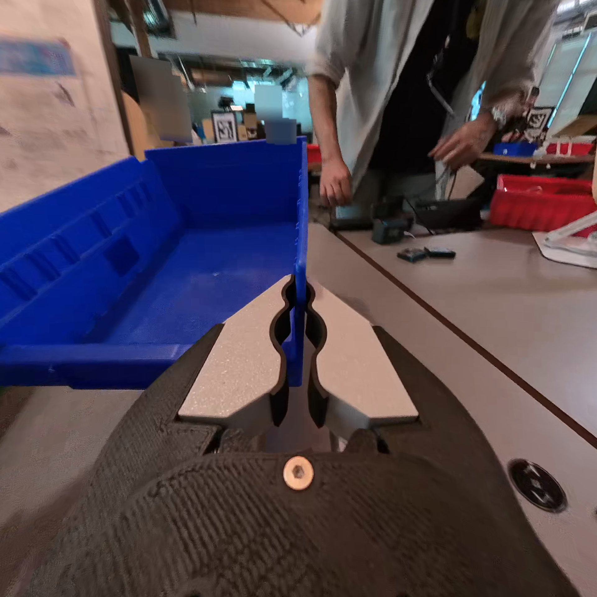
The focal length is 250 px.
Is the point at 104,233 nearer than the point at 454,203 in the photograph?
Yes

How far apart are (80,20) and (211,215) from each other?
405mm

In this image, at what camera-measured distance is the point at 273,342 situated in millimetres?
86

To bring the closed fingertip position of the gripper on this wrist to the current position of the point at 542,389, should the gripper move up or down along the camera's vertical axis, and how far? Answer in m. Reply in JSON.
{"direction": "down", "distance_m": 0.112}

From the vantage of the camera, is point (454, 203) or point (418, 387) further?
point (454, 203)

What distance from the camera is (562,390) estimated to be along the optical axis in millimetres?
268

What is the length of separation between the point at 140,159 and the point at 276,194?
11.18 inches

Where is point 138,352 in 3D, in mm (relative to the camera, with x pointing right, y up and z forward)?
(-82, -28, 129)

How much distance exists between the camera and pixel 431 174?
0.922 meters

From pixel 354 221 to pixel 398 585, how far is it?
74.7 centimetres

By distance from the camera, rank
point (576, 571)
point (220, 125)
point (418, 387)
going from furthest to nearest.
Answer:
1. point (220, 125)
2. point (576, 571)
3. point (418, 387)

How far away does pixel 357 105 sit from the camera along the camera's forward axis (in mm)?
792

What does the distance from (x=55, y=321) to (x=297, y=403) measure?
0.215 m

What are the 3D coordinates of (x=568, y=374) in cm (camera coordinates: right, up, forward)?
(30.8, -8.7, 28.5)

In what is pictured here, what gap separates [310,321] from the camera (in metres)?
0.107

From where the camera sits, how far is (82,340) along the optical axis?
0.698ft

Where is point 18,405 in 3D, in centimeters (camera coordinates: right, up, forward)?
(-27.7, -10.6, 24.8)

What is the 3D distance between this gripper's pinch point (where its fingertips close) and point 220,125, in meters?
2.723

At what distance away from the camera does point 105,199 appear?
250 mm

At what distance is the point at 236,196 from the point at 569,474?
44.0 centimetres

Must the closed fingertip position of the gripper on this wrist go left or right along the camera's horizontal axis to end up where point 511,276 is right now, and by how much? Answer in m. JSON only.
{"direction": "right", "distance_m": 0.416}

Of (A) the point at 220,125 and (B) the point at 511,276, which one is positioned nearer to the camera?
(B) the point at 511,276

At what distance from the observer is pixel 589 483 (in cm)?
19.4

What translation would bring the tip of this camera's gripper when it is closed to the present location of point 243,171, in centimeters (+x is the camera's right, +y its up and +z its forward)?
(-7.2, 15.2, 17.6)

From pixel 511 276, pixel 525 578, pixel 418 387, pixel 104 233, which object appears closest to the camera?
pixel 525 578

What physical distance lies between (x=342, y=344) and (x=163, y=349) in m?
0.097

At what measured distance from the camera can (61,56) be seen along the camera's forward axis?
40.0 centimetres
